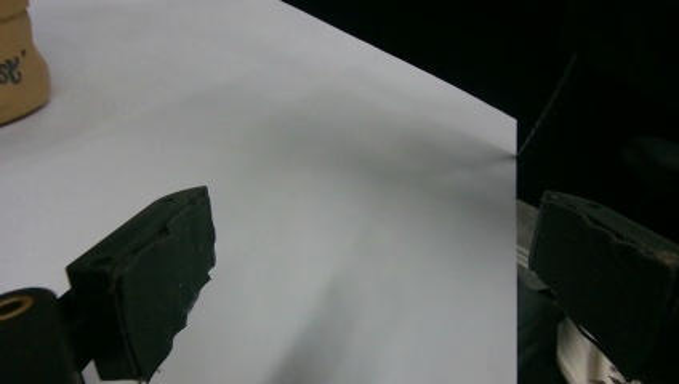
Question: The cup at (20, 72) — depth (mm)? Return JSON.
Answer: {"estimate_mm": 192}

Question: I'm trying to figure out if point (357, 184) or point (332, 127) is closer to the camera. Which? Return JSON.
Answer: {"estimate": "point (357, 184)"}

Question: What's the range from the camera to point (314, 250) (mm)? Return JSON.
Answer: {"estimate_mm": 207}

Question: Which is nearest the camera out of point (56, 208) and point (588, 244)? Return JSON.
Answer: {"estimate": "point (588, 244)"}

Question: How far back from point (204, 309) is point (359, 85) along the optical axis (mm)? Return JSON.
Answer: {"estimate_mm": 234}

